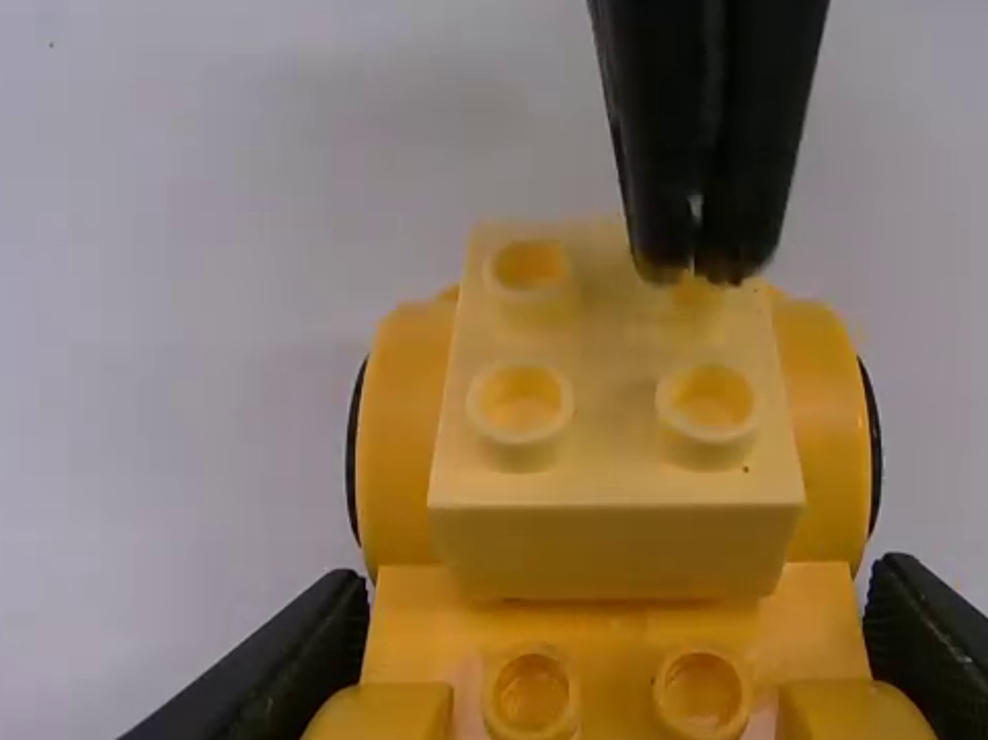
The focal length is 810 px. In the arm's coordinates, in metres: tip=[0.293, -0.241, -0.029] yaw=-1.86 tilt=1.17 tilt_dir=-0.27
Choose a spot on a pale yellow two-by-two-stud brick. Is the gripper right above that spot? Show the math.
Pale yellow two-by-two-stud brick: at (615, 484)
Spot straight below the gripper: (615, 609)
Offset right in the picture ≈ 0.001 m
Offset up in the picture ≈ 0.000 m
Picture right, in the arm's axes = (cos(yaw), sin(yaw)) = (cos(-1.86), sin(-1.86)) = (-0.285, -0.958)
Picture up, in the arm's axes = (-sin(yaw), cos(yaw)) = (0.958, -0.285)
Move = offset right × picture right + offset up × picture up = 0.001 × (-0.285, -0.958) + 0.000 × (0.958, -0.285) = (0.000, -0.001) m
New position = tip + move = (0.293, -0.241) + (0.000, -0.001) = (0.293, -0.242) m
Length of the move = √(0.000² + (-0.001)²) = 0.001 m
Lined up (within 0.02 m)? 0.001 < 0.02, so yes
